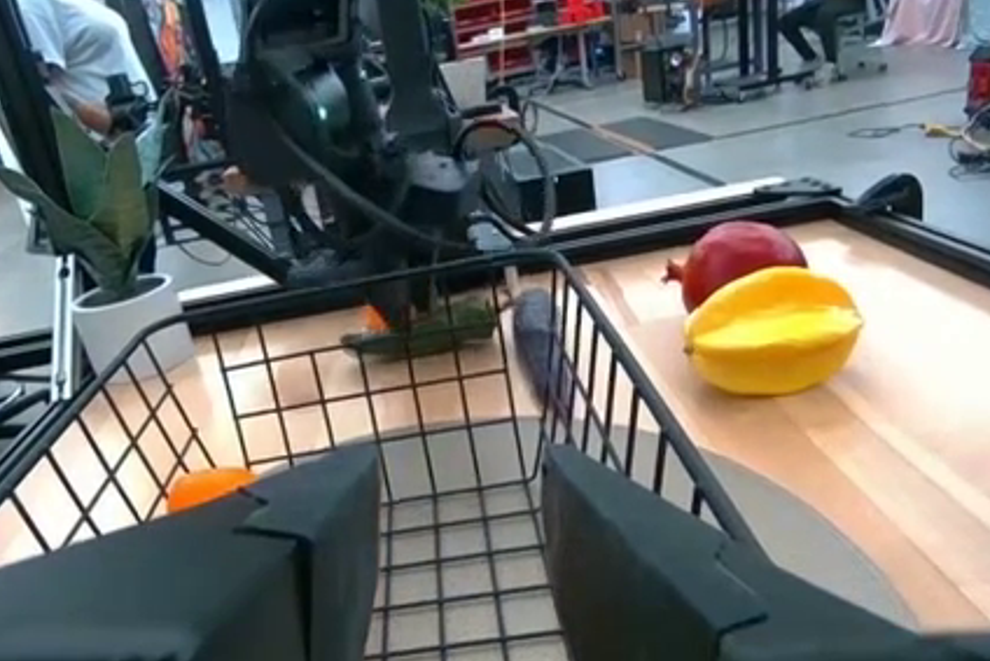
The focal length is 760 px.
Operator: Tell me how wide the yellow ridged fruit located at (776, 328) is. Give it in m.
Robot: Close to 0.093 m.
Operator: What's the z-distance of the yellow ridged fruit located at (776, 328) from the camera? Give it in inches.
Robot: Roughly 17.1 in.
